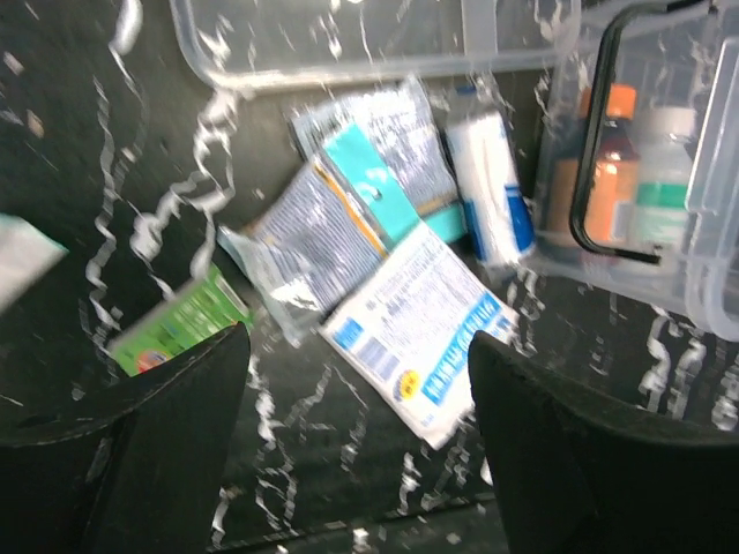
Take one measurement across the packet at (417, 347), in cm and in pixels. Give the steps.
True size ≈ 8.6 cm
Edges: (377, 390), (481, 283)
Size in pixels = √((481 - 377)² + (390 - 283)²) = 149 px
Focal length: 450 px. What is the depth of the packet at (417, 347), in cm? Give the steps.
Distance = focal length · true size / size in pixels = 450 · 8.6 / 149 = 26.0 cm
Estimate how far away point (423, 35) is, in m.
0.237
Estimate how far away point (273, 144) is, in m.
0.225
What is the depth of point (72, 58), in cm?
19.0
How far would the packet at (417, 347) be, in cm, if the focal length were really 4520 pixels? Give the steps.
Distance = focal length · true size / size in pixels = 4520 · 8.6 / 149 = 260.9 cm
